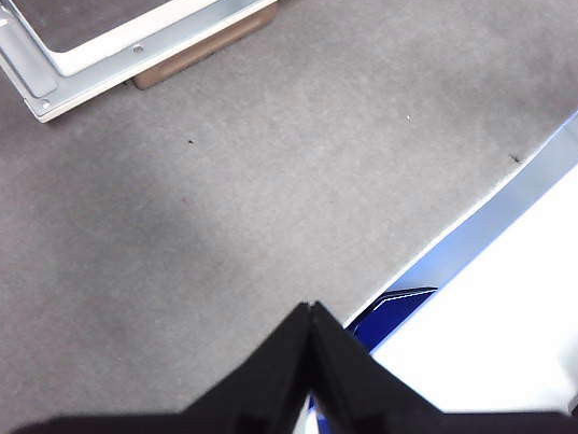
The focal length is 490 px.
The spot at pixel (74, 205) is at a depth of 36.4 centimeters.
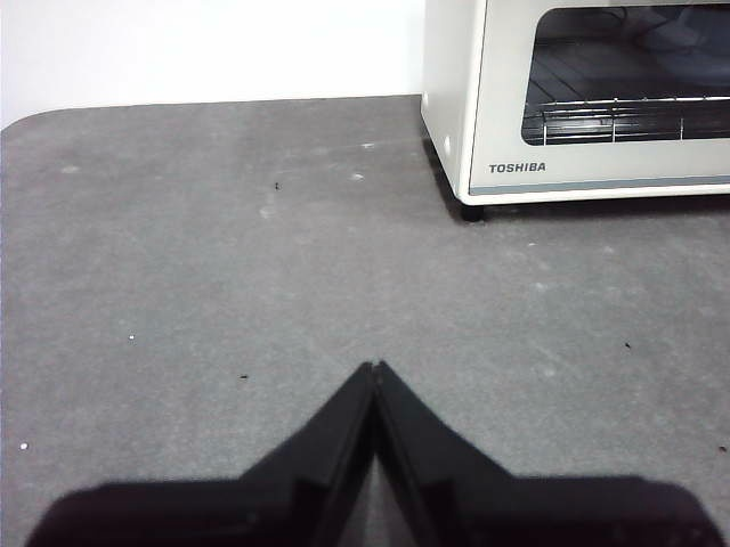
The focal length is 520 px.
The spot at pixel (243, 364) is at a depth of 29.1 centimeters.
